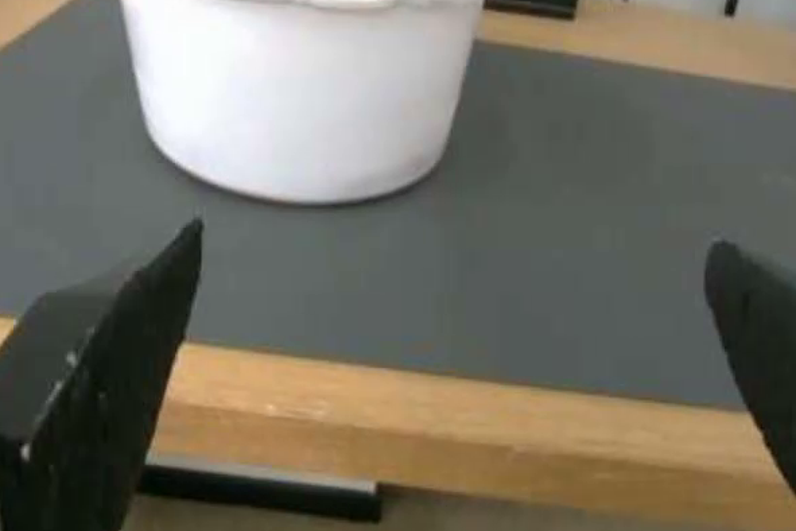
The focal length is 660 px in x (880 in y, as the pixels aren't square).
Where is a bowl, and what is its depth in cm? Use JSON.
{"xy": [299, 46], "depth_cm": 31.4}
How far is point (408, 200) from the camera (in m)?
0.384
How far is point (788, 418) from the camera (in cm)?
10.1
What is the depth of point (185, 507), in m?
1.213
